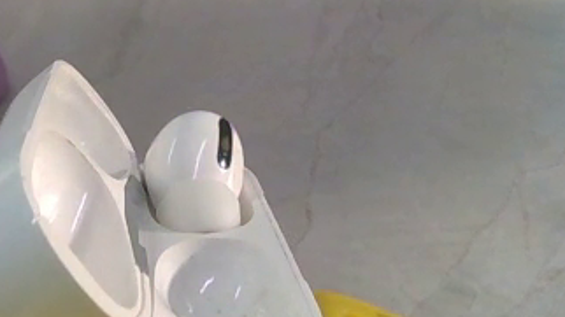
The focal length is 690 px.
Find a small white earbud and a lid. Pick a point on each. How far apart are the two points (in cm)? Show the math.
Small white earbud: pixel (192, 162), depth ≈ 9.7 cm
Lid: pixel (48, 270), depth ≈ 5.9 cm
Offset in the image plane ≈ 1.2 cm
Depth offset = 9.7 - 5.9 = 3.8 cm
Total distance = √(offset in the image plane² + depth offset²) = √(1.2² + 3.8²) = 4.0 cm
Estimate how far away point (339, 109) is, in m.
0.323
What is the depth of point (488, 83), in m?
0.322
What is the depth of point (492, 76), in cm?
32.6
